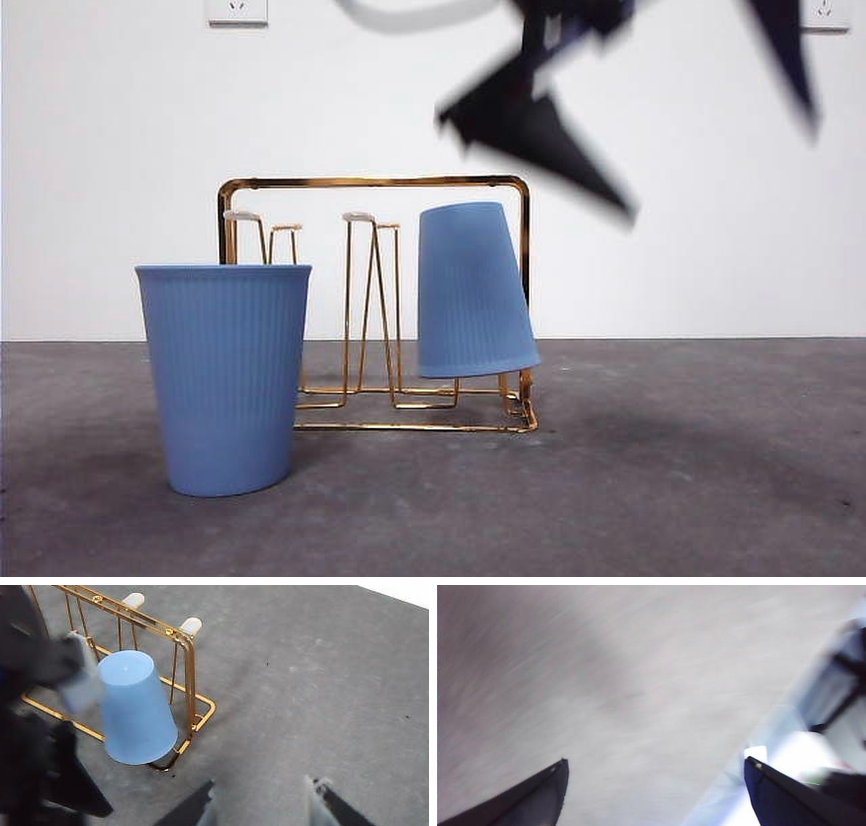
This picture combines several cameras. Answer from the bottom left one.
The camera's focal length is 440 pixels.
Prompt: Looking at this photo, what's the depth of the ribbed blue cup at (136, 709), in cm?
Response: 44.9 cm

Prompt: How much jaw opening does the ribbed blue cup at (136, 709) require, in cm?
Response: 7.0 cm

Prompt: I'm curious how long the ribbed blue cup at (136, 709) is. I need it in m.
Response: 0.125 m

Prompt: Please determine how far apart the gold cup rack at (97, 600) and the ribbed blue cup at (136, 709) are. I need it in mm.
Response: 124 mm

